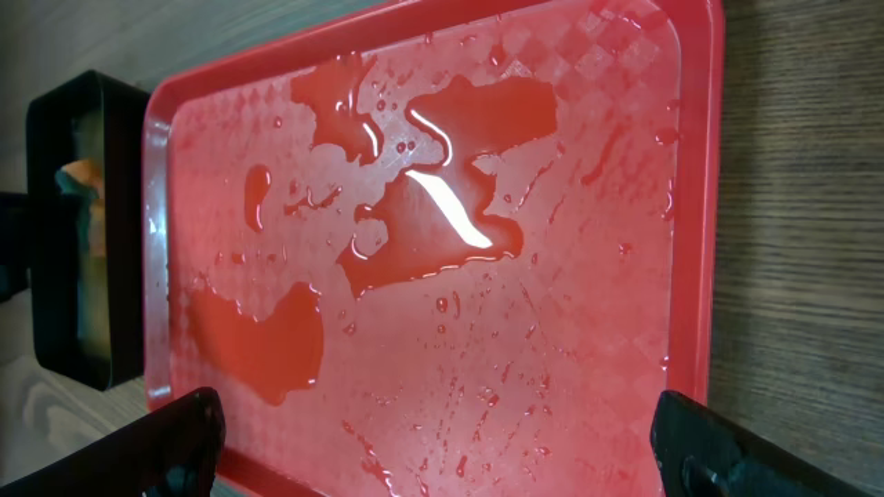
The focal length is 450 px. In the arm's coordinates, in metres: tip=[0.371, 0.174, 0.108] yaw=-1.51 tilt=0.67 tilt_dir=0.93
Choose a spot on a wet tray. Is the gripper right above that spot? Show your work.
Wet tray: pixel (553, 278)
Where the gripper would land: (577, 326)
Error right in the picture ≈ -0.011 m
Error up in the picture ≈ 0.020 m
Picture right, in the arm's axes = (cos(yaw), sin(yaw)) = (cos(-1.51), sin(-1.51)) = (0.061, -0.998)
Picture up, in the arm's axes = (-sin(yaw), cos(yaw)) = (0.998, 0.061)
Move = error right × picture right + error up × picture up = -0.011 × (0.061, -0.998) + 0.020 × (0.998, 0.061) = (0.019, 0.012) m
Target = tip + move = (0.371, 0.174) + (0.019, 0.012) = (0.390, 0.186) m
Distance to move = √(0.019² + 0.012²) = 0.022 m
Lined up (within 0.02 m)? 0.022 ≥ 0.02, so no
